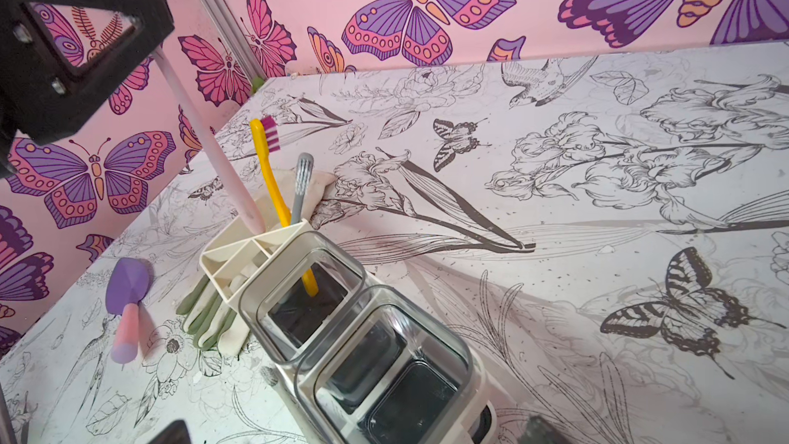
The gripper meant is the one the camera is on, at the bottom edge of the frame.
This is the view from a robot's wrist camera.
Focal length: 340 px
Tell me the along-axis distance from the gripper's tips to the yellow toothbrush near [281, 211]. 0.183m
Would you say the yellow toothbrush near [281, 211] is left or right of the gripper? Left
